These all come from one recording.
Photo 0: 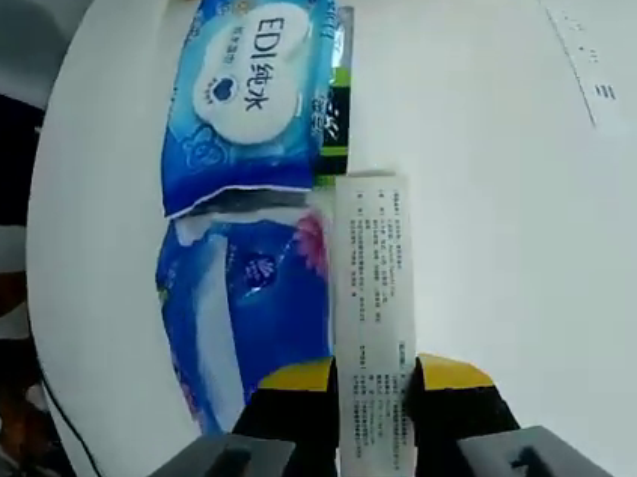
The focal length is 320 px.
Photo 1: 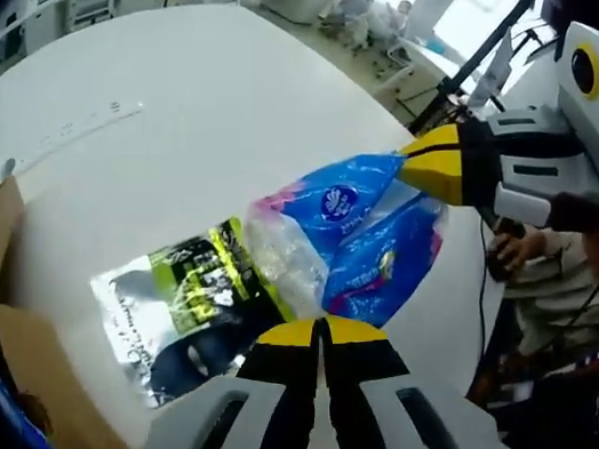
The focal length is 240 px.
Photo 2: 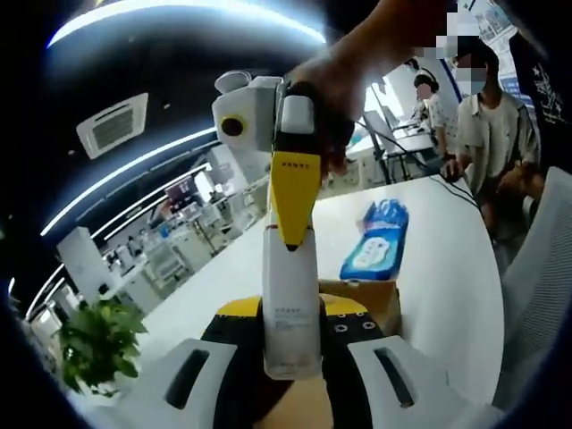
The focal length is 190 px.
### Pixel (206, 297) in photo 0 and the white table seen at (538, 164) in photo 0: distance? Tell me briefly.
Approximately 22.3 centimetres.

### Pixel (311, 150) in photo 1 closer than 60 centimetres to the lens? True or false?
true

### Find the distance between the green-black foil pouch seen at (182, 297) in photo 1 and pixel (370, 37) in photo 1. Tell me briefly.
Best guess: 364.8 centimetres.

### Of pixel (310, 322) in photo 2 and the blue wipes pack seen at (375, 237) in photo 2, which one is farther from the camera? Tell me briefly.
The blue wipes pack seen at (375, 237) in photo 2 is the farther one.

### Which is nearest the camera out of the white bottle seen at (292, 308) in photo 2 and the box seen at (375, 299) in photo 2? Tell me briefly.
The nearer one is the white bottle.

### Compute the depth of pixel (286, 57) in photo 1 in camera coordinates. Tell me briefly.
Pixel (286, 57) in photo 1 sits about 43.7 centimetres away.

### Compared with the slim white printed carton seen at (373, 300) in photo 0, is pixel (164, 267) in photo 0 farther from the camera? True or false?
true

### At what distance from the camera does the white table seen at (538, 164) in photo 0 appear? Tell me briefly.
Its depth is about 18.0 centimetres.

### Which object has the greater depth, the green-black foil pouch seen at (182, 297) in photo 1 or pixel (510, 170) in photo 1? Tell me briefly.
The green-black foil pouch seen at (182, 297) in photo 1, it's more distant.

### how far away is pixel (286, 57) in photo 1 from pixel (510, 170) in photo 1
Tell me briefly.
It's about 50.9 centimetres.

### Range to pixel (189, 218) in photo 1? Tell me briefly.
Depth: 21.4 centimetres.

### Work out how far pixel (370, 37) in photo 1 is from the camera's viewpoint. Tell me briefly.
About 247.7 centimetres from the camera.

